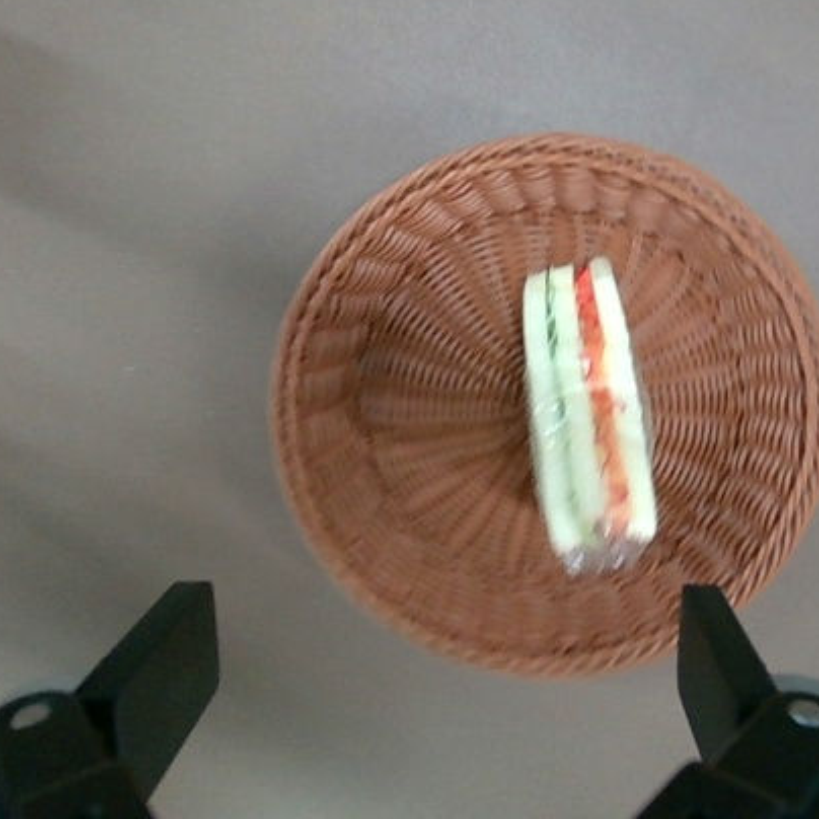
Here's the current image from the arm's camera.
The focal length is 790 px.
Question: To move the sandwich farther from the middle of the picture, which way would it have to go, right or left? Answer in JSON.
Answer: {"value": "right"}

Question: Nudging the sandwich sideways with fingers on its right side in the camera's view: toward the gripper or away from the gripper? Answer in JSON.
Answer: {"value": "toward the gripper"}

